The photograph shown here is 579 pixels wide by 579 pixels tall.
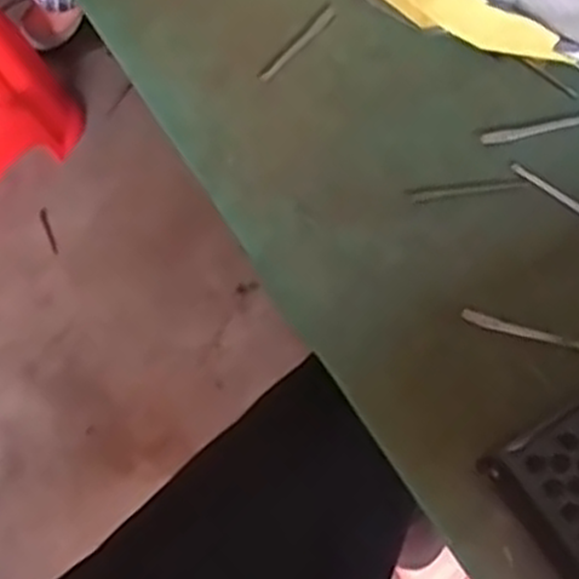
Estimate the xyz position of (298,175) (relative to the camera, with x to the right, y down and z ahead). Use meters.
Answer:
(0.005, -0.066, 0.504)

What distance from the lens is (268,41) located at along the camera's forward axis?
540 millimetres

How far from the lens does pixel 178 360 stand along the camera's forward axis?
108.6 centimetres

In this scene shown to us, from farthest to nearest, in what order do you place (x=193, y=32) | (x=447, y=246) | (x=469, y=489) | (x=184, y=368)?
1. (x=184, y=368)
2. (x=193, y=32)
3. (x=447, y=246)
4. (x=469, y=489)

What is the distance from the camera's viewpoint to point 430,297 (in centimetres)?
47.1

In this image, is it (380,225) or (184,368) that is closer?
(380,225)

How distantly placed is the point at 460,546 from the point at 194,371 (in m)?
0.68

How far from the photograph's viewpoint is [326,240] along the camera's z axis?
48.7 centimetres

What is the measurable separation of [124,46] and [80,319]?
635mm

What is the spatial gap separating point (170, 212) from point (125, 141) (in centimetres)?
12.4

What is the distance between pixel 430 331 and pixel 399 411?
4.7 centimetres

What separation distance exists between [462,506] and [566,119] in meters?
0.23

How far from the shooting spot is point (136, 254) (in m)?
1.14

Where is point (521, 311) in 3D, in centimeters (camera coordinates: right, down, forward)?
(12.4, 1.2, 46.9)

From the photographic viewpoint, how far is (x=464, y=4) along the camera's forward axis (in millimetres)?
504

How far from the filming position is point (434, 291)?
47.3 centimetres

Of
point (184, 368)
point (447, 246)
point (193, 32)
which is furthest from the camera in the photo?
point (184, 368)

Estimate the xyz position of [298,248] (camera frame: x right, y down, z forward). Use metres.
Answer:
(0.005, -0.023, 0.485)

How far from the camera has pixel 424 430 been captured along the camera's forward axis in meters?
0.44

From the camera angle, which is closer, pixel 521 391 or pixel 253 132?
pixel 521 391

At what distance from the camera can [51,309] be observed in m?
1.14

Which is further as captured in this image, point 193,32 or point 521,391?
point 193,32

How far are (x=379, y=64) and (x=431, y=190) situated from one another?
93mm
